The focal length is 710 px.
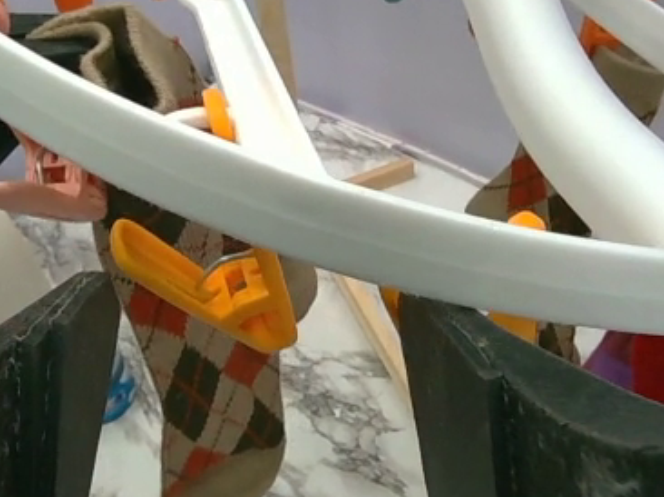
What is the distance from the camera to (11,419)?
0.299ft

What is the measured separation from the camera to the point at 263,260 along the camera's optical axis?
15.4cm

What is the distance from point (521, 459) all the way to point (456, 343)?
29mm

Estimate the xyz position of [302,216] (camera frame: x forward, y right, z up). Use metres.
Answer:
(0.117, -0.005, 0.005)

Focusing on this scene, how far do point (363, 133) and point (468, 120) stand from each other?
0.153 metres

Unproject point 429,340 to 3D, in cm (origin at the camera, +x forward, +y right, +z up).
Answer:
(12.0, 1.6, -1.5)

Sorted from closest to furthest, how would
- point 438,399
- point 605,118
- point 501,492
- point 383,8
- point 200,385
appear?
point 501,492
point 438,399
point 605,118
point 200,385
point 383,8

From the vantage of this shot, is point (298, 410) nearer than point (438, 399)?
No

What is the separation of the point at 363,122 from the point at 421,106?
10.7 cm

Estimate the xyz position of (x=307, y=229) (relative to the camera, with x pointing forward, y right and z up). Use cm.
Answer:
(11.8, -0.4, 0.3)

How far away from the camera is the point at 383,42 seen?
30.57 inches

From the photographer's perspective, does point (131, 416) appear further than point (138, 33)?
Yes

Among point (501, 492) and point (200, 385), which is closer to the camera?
point (501, 492)

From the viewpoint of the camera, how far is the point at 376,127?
0.882 metres

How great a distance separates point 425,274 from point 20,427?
6.6 cm

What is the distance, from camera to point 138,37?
187 millimetres

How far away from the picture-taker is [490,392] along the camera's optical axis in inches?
3.40

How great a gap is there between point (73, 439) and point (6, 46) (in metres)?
0.070

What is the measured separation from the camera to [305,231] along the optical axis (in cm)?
11.8

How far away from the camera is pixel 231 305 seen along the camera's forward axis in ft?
0.516

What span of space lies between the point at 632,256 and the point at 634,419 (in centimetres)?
5.5

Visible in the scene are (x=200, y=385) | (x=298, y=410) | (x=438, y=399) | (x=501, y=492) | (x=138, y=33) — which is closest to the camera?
(x=501, y=492)

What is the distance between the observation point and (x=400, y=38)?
75.9 centimetres
